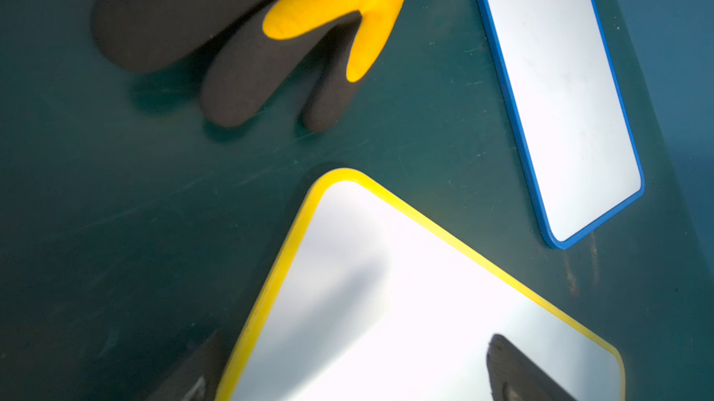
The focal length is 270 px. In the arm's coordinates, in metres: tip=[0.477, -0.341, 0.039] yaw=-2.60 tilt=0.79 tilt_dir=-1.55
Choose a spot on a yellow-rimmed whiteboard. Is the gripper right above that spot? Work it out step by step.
Yellow-rimmed whiteboard: pixel (381, 311)
Spot straight below the gripper: (330, 315)
Error right in the image ≈ 0.025 m
Error up in the image ≈ -0.001 m
Image right, in the arm's axes = (cos(yaw), sin(yaw)) = (cos(-2.60), sin(-2.60)) = (-0.857, -0.516)
Image up, in the arm's axes = (-sin(yaw), cos(yaw)) = (0.516, -0.857)
Move = error right · image right + error up · image up = 0.025 · (-0.857, -0.516) + (-0.001) · (0.516, -0.857) = (-0.022, -0.012) m
Target = tip + move = (0.477, -0.341) + (-0.022, -0.012) = (0.455, -0.353) m
Length of the move = √((-0.022)² + (-0.012)²) = 0.025 m
Lined up (within 0.02 m)? 0.025 ≥ 0.02, so no
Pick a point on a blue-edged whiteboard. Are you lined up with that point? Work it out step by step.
Blue-edged whiteboard: pixel (582, 166)
Spot straight below the gripper: (330, 315)
Error right in the image ≈ 0.230 m
Error up in the image ≈ 0.087 m
Image right, in the arm's axes = (cos(yaw), sin(yaw)) = (cos(-2.60), sin(-2.60)) = (-0.857, -0.516)
Image up, in the arm's axes = (-sin(yaw), cos(yaw)) = (0.516, -0.857)
Move = error right · image right + error up · image up = 0.230 · (-0.857, -0.516) + 0.087 · (0.516, -0.857) = (-0.152, -0.193) m
Target = tip + move = (0.477, -0.341) + (-0.152, -0.193) = (0.325, -0.534) m
Length of the move = √((-0.152)² + (-0.193)²) = 0.246 m
Lined up (within 0.02 m)? 0.246 ≥ 0.02, so no
